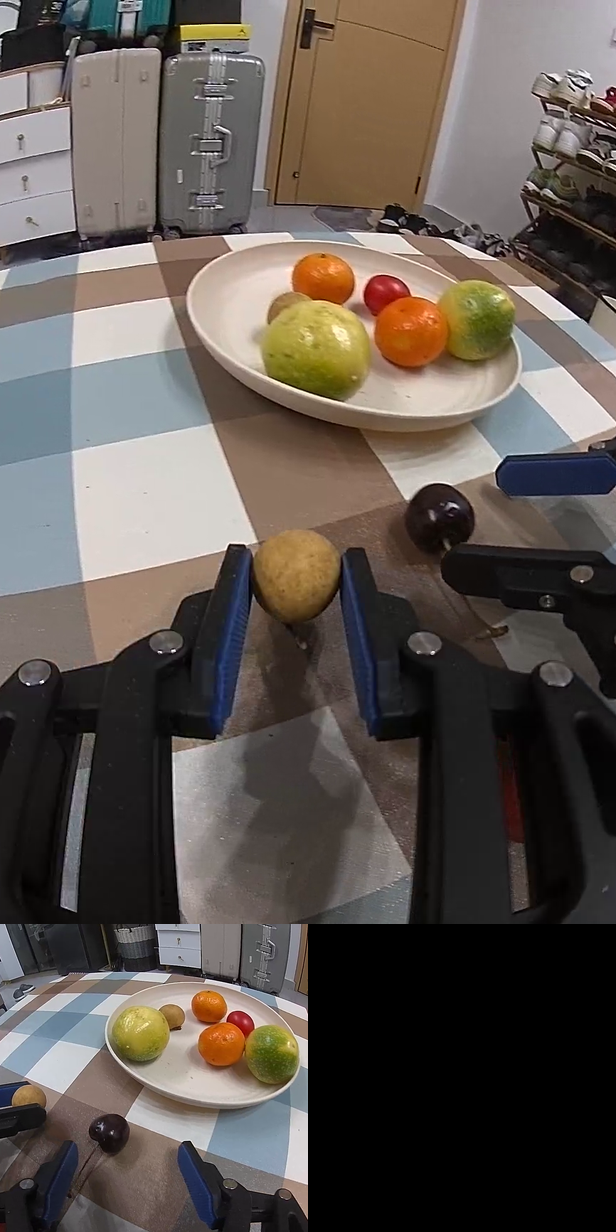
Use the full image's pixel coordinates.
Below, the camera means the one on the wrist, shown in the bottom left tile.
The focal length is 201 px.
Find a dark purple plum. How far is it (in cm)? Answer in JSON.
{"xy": [109, 1133], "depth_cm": 12.4}
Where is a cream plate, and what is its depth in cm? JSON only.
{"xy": [182, 1098], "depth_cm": 12.7}
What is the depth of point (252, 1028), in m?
0.165
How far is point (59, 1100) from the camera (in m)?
0.175
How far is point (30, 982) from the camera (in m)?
2.080
